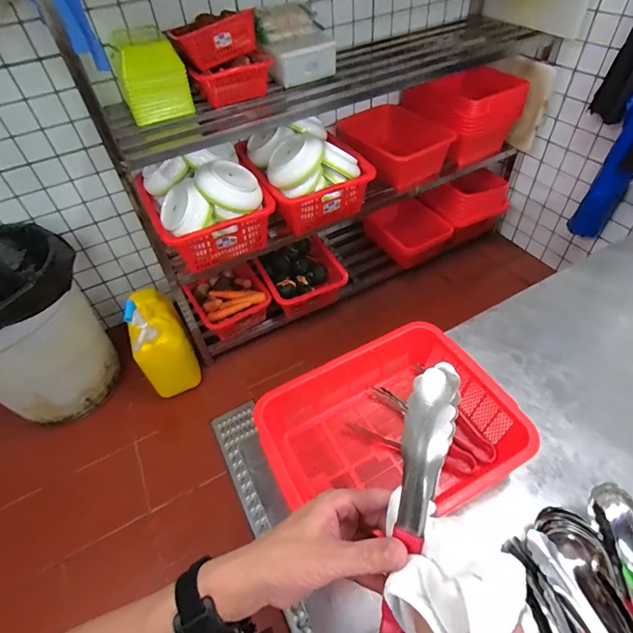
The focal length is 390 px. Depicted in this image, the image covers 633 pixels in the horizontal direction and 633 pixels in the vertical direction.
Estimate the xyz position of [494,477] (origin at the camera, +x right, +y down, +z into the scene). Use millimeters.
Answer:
(267, 241, 607)

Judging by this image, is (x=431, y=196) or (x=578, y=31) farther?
(x=431, y=196)

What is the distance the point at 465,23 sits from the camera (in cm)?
168.3

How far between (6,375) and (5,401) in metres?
0.131

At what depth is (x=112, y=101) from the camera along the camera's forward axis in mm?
1281

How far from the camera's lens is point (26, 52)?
40.52 inches

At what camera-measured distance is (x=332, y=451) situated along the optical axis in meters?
0.746

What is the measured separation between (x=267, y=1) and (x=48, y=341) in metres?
1.426

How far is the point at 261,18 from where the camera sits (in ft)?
3.936

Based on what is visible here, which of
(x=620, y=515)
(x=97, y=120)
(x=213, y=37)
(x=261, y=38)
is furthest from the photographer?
(x=261, y=38)

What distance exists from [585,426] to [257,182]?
1101 millimetres

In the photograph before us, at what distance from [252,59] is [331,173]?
43.8cm

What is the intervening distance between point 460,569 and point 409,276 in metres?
1.882

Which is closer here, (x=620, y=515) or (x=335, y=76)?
(x=620, y=515)

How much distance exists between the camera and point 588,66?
4.767ft

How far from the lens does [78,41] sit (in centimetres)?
84.2

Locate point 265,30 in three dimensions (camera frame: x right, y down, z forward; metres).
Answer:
(-0.167, -0.928, 1.236)

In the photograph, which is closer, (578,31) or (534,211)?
(578,31)

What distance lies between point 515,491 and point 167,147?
1153 mm

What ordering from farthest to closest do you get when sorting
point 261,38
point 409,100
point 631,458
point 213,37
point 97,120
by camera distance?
1. point 409,100
2. point 261,38
3. point 213,37
4. point 97,120
5. point 631,458

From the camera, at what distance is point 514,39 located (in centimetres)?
158.7

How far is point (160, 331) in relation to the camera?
1503mm

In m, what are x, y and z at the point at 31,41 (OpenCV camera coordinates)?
(-0.768, -0.741, 1.019)
